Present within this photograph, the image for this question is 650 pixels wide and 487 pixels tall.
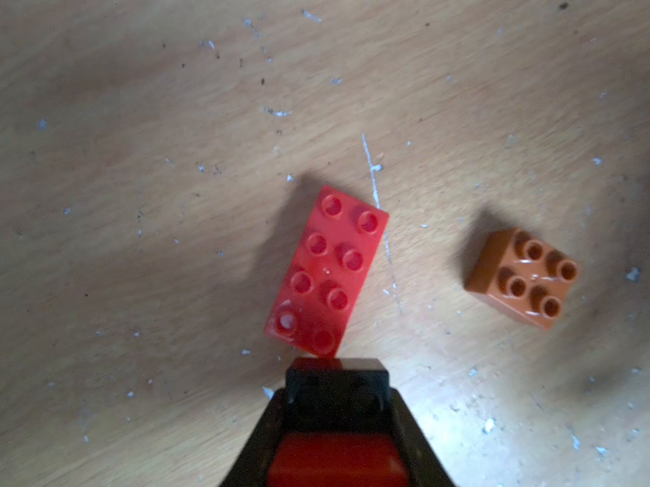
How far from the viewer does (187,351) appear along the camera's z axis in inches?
5.08

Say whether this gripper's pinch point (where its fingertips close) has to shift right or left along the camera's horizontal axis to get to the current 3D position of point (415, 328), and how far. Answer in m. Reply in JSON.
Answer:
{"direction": "right", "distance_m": 0.042}

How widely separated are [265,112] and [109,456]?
0.17 m

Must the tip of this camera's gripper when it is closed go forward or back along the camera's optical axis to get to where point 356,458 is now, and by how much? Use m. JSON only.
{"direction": "back", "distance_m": 0.027}

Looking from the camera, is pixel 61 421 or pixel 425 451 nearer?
pixel 425 451

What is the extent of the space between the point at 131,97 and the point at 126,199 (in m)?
0.05

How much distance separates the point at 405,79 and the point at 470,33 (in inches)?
1.68

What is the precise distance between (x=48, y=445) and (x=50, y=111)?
0.14 m

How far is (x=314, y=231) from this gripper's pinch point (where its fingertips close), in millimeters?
61

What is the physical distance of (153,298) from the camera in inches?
5.12

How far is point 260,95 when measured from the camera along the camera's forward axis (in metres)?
0.14

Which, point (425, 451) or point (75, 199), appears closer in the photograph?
point (425, 451)

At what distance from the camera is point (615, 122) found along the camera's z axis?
142mm

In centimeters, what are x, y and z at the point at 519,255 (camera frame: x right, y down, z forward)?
(8.4, 0.5, 11.7)

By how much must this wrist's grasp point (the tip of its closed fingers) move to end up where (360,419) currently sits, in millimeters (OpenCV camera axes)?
(8, -4, -16)

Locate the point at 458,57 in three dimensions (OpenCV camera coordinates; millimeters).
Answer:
(70, -91, 142)

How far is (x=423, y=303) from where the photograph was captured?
13.4 cm

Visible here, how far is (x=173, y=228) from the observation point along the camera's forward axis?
0.434 feet

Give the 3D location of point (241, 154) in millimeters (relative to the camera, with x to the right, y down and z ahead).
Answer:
(-41, -41, 135)

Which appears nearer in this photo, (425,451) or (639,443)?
(425,451)

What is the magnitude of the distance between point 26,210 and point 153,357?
8.8cm

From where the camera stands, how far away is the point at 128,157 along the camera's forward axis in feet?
0.44

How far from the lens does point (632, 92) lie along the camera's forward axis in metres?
0.14

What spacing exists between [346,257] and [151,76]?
0.414ft

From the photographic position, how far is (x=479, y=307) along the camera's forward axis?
13.5 cm
